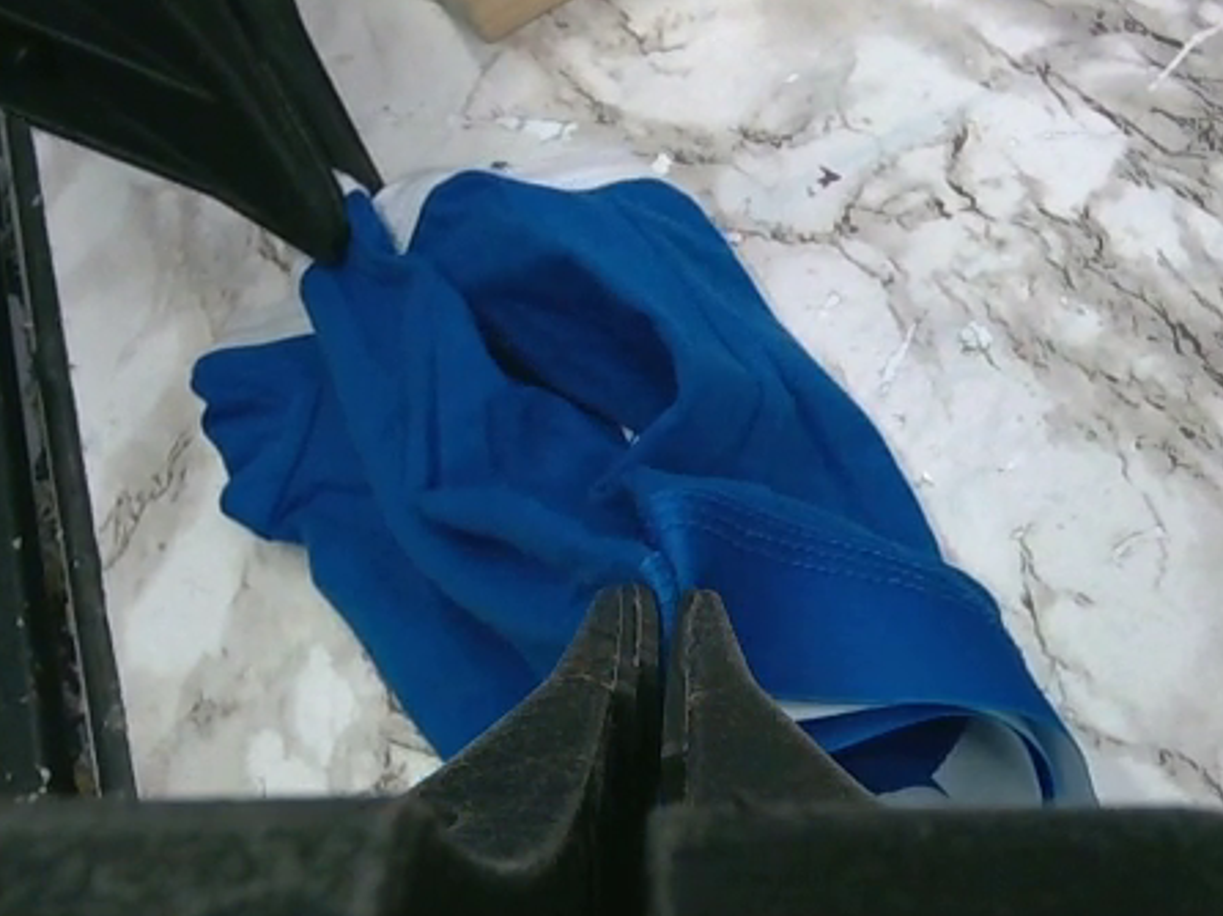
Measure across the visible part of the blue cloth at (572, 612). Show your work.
Actual size ≈ 10.9 cm
Edge pixels: (425, 730), (845, 395)
Apparent size = sqrt((845 - 425)^2 + (730 - 395)^2) = 537 px
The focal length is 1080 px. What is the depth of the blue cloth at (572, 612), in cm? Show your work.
Depth = focal length * actual size / apparent size = 1080 * 10.9 / 537 = 21.9 cm
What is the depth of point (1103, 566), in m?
0.211
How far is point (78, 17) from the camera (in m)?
0.205
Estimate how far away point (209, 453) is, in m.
0.280
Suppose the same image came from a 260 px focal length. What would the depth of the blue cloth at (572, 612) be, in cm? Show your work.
Depth = focal length * actual size / apparent size = 260 * 10.9 / 537 = 5.3 cm
